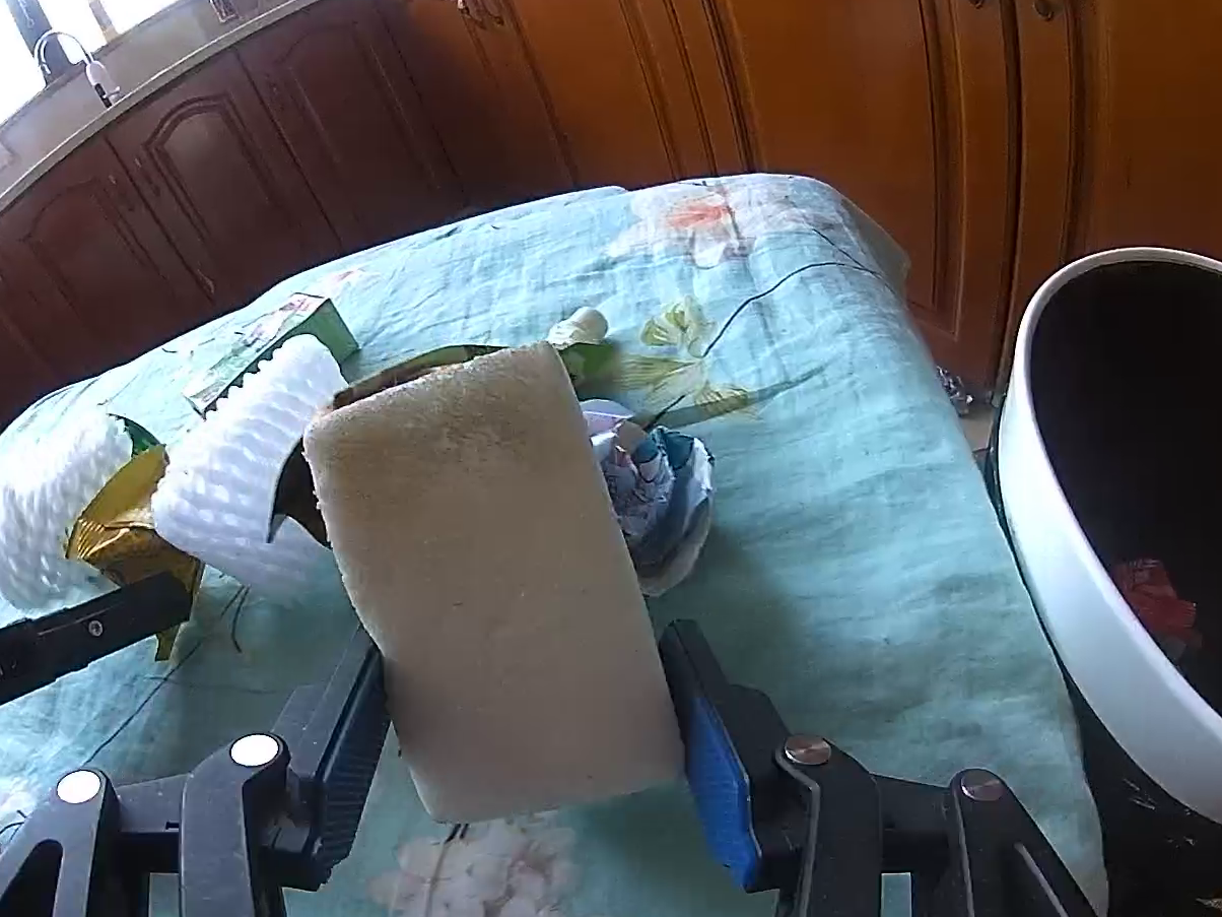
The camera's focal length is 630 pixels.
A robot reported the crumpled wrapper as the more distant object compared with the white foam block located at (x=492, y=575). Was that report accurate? yes
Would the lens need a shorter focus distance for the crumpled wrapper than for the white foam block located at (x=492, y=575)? no
